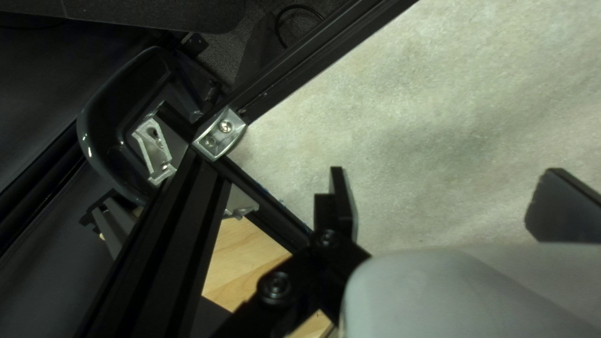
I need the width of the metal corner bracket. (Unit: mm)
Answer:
20
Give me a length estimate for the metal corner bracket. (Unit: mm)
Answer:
35
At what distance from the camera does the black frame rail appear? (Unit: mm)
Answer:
204
